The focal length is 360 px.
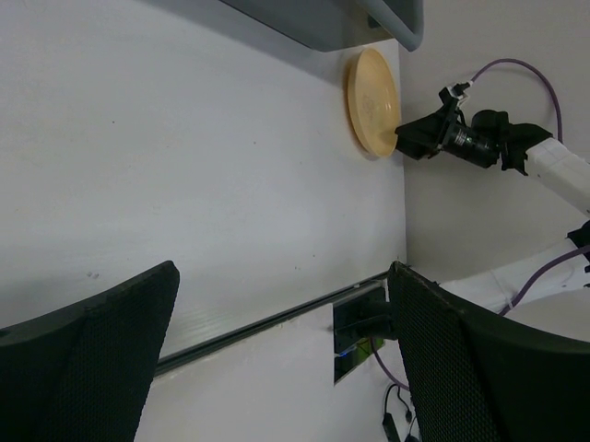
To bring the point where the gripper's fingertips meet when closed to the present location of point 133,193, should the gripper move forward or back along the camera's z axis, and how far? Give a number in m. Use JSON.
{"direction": "forward", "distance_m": 0.151}

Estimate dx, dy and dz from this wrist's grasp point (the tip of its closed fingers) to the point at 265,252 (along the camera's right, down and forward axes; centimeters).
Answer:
(-2.9, 1.7, 28.7)

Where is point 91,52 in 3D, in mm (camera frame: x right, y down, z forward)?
(-155, -131, 273)

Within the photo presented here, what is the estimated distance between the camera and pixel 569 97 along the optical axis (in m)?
0.676

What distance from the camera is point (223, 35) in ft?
1.256

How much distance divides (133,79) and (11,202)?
136 mm

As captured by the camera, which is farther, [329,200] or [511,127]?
[511,127]

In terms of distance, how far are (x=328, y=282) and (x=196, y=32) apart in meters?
0.374

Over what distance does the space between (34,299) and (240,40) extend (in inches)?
12.80

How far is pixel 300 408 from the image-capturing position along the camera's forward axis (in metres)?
0.482

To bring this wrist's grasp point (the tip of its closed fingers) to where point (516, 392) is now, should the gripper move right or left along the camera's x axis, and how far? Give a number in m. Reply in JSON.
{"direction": "right", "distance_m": 0.043}

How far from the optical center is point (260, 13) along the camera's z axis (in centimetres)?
40.4

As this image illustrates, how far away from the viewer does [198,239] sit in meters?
0.355

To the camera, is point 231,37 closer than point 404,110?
Yes

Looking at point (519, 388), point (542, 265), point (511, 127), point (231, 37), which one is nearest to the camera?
point (519, 388)

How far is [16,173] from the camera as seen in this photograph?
0.234 m

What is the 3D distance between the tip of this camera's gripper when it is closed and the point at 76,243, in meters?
0.192

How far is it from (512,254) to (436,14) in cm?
55.3

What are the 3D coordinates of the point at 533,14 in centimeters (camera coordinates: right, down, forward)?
(46.5, -41.1, 70.0)

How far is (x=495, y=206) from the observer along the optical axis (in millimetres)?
759

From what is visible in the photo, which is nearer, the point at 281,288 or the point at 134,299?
the point at 134,299

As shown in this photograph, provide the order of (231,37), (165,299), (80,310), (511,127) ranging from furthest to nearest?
(511,127)
(231,37)
(165,299)
(80,310)

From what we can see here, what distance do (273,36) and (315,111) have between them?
121mm

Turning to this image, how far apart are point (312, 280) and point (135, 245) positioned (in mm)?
277

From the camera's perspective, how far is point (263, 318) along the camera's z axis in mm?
432

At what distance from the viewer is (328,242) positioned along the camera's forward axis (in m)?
0.557

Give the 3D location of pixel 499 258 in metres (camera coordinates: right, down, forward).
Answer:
(0.433, 0.072, 0.762)
